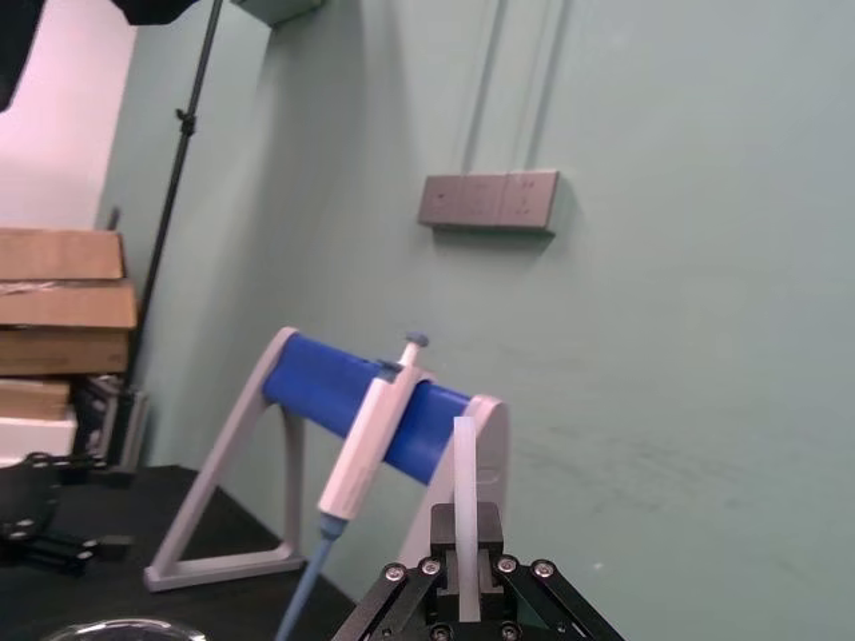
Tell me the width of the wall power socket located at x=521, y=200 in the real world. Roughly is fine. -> 89mm
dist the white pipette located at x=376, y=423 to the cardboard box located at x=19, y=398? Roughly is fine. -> 1649mm
